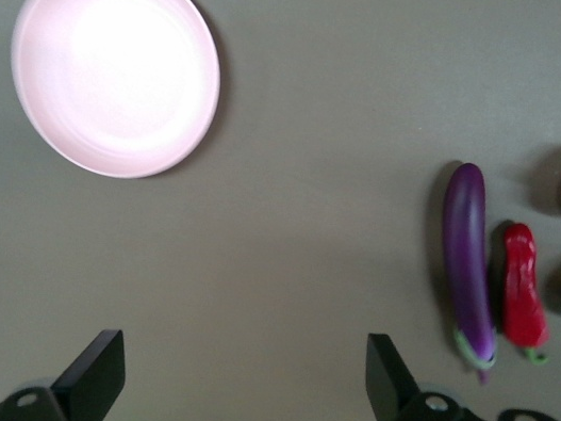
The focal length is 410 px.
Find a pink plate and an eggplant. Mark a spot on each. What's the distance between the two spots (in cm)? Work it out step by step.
Pink plate: at (115, 60), depth ≈ 40.4 cm
Eggplant: at (465, 193), depth ≈ 39.3 cm
Difference in the image plane ≈ 36.4 cm
Depth difference = 40.4 - 39.3 = 1.1 cm
Total distance = √(difference in the image plane² + depth difference²) = √(36.4² + 1.1²) = 36.4 cm
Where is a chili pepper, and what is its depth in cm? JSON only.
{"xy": [525, 324], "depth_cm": 43.4}
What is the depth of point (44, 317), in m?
0.488
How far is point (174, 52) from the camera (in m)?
0.397
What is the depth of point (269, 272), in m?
0.458
